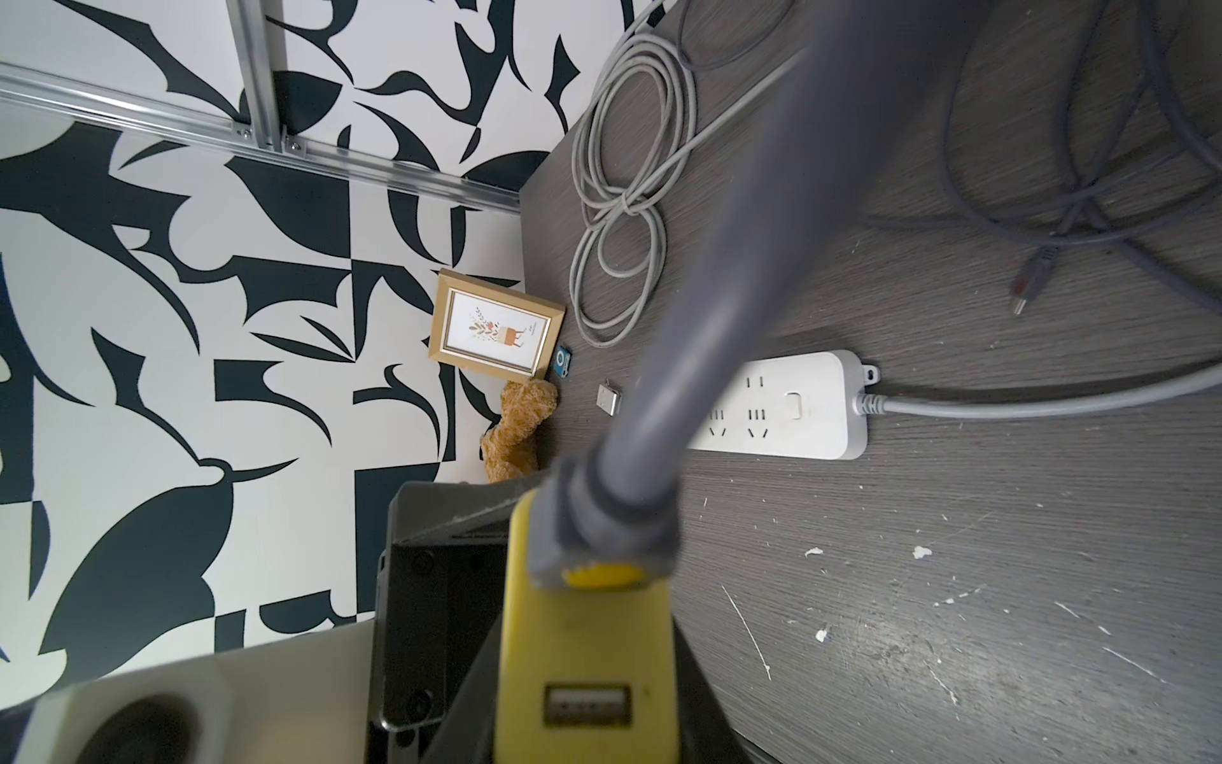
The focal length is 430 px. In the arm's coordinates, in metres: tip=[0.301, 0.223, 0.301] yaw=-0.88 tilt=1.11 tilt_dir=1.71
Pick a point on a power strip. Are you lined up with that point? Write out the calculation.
Power strip: pixel (793, 404)
Spot straight below the gripper: (1036, 493)
Gap right in the picture ≈ -0.122 m
Gap up in the picture ≈ 0.044 m
Picture right, in the arm's axes = (cos(yaw), sin(yaw)) = (cos(-0.88), sin(-0.88)) = (0.637, -0.771)
Picture up, in the arm's axes = (-sin(yaw), cos(yaw)) = (0.771, 0.637)
Move = gap right · picture right + gap up · picture up = -0.122 · (0.637, -0.771) + 0.044 · (0.771, 0.637) = (-0.044, 0.122) m
New position = tip + move = (0.301, 0.223) + (-0.044, 0.122) = (0.257, 0.345) m
Distance to move = √((-0.044)² + 0.122²) = 0.130 m
Lined up (within 0.02 m)? 0.130 ≥ 0.02, so no
